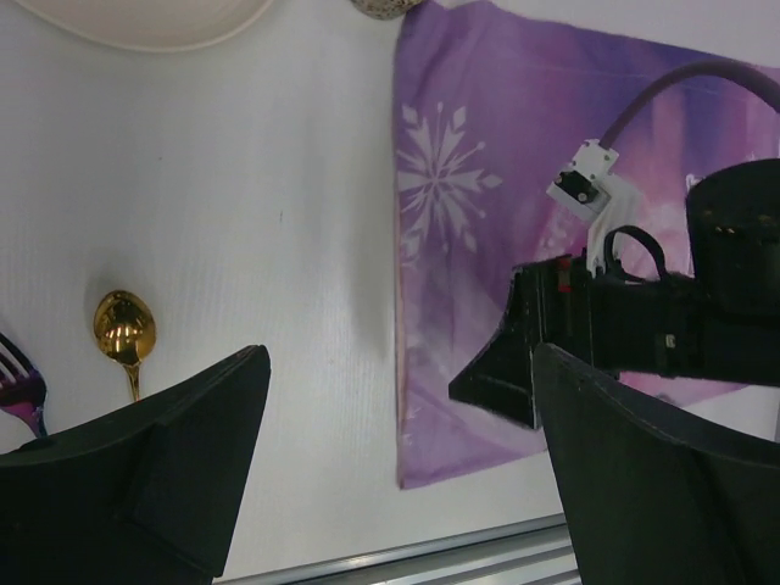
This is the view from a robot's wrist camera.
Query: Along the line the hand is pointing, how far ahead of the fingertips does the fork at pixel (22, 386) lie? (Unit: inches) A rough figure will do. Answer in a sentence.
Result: I'd say 2 inches.
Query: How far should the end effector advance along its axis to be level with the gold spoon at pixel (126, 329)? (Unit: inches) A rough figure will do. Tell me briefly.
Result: 3 inches or so.
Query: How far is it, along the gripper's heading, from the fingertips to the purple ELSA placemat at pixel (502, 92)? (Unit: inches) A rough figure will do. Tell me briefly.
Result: Looks like 13 inches.
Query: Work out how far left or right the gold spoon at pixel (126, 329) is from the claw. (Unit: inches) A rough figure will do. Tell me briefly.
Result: Estimate: 7 inches to the left.
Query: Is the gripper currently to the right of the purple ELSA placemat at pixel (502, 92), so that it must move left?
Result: No.
